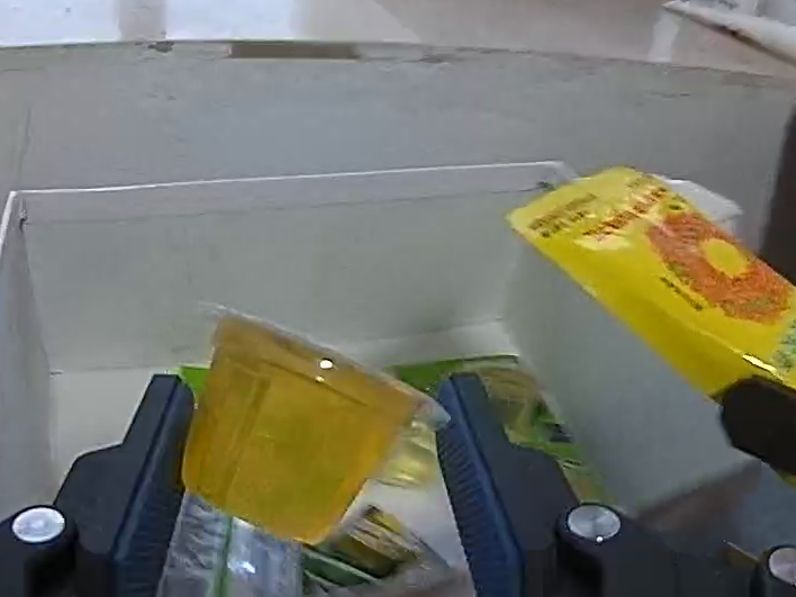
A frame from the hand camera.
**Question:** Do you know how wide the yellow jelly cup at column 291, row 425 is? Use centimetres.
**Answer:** 3.4 cm or so.

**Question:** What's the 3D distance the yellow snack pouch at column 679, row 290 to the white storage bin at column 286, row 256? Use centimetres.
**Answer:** That's roughly 22.4 cm.

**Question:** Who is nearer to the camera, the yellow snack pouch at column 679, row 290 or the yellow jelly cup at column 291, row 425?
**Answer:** The yellow jelly cup is closest.

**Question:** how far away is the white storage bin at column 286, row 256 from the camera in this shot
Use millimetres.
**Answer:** Somewhere near 350 mm.

